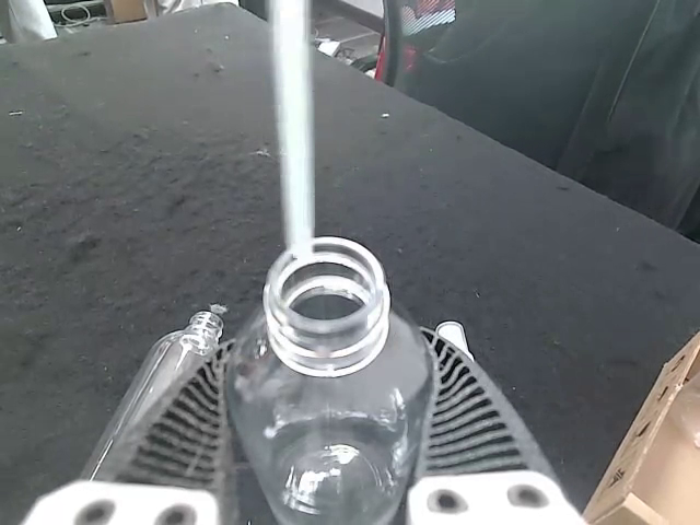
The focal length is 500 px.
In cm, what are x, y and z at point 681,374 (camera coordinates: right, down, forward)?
(18.6, 6.5, 27.3)

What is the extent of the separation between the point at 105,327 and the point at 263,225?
0.135m

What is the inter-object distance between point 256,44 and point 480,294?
0.451 meters

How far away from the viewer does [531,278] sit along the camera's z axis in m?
0.364

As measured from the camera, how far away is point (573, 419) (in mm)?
285

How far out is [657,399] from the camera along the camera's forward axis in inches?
10.93

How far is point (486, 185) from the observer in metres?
0.444

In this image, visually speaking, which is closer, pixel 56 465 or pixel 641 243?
pixel 56 465

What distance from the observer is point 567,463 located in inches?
10.49

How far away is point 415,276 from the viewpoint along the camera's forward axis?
35.4 cm

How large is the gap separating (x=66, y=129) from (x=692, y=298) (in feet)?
1.752

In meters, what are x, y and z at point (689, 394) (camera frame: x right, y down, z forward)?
(0.206, 0.082, 0.295)

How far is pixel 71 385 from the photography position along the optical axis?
27.6cm

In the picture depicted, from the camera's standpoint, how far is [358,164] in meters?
0.453

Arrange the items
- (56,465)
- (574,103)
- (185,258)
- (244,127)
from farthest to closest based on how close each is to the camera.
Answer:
(574,103), (244,127), (185,258), (56,465)

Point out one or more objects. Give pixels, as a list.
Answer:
- clear bottle [329, 439]

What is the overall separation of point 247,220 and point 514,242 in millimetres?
211

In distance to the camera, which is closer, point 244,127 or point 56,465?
point 56,465
